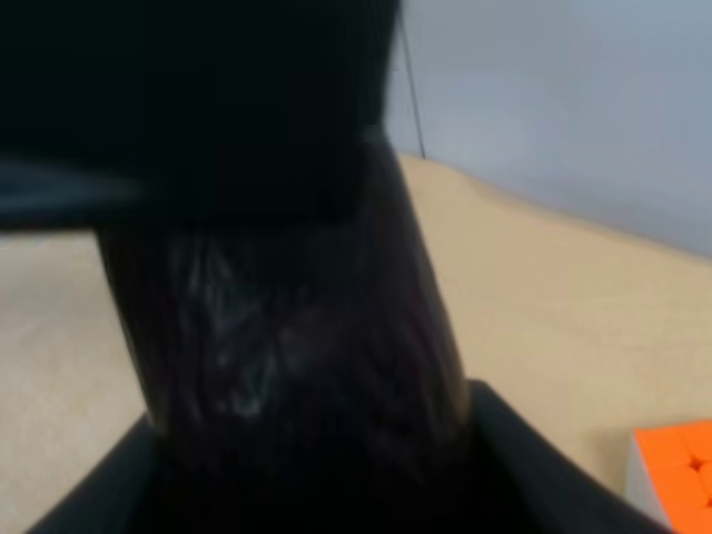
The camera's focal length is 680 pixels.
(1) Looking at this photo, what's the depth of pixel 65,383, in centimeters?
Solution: 46.4 cm
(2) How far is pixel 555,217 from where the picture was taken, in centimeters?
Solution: 51.9 cm
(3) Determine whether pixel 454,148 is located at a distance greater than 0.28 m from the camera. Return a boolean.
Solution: true
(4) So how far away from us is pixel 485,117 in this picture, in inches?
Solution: 22.5 in
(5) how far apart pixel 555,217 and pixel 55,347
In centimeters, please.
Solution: 37.9 cm
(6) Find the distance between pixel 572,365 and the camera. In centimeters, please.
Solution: 41.0 cm
